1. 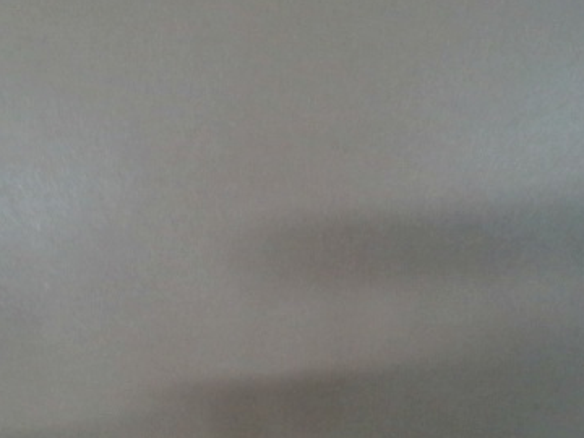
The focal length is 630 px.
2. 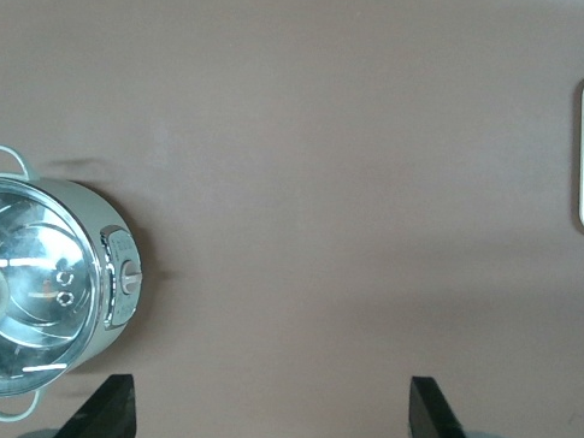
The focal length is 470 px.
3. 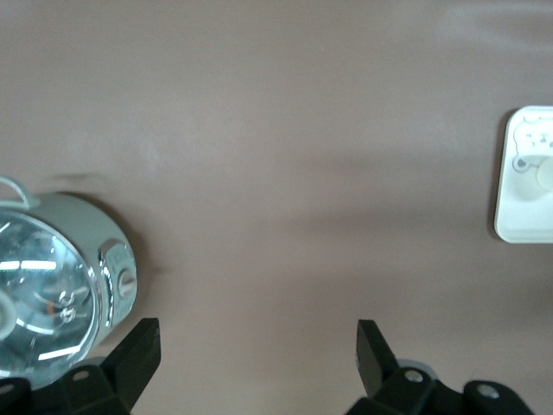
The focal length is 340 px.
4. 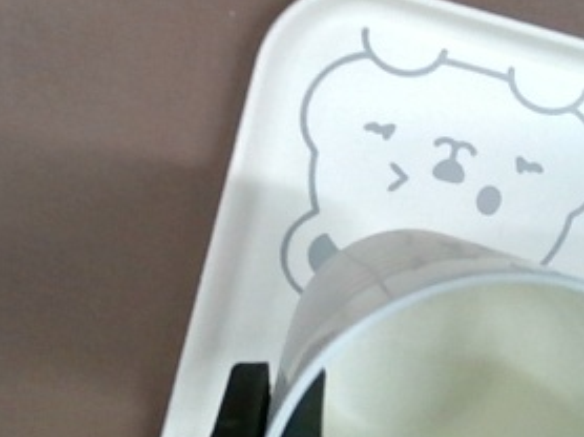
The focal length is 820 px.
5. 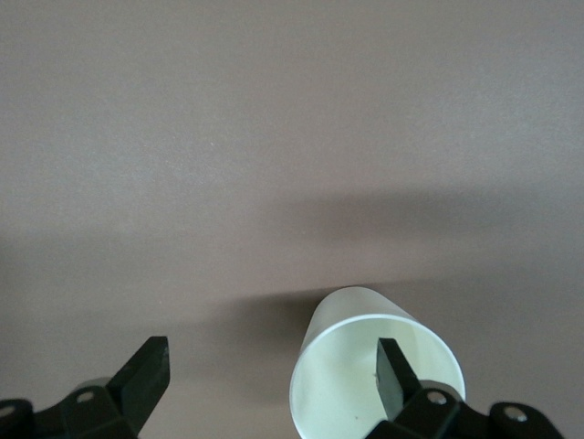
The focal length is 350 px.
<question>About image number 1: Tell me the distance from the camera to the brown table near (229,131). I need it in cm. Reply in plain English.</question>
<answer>Along the camera's viewing axis, the brown table near (229,131) is 27.8cm out.</answer>
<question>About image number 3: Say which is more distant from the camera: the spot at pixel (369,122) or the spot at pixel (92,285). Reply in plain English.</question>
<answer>Of the spot at pixel (369,122) and the spot at pixel (92,285), the camera is farther from the spot at pixel (369,122).</answer>
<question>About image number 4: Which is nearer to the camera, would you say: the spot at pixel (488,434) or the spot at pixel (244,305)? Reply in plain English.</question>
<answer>Of the spot at pixel (488,434) and the spot at pixel (244,305), nearest the camera position is the spot at pixel (488,434).</answer>
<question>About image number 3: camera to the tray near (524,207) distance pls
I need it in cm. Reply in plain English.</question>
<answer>The scene depth at the tray near (524,207) is 55.7cm.</answer>
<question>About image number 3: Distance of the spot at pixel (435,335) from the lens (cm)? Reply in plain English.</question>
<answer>In camera coordinates, the spot at pixel (435,335) has a depth of 59.4cm.</answer>
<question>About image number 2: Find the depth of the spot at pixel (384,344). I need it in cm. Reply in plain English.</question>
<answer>The camera sees the spot at pixel (384,344) at a depth of 63.5cm.</answer>
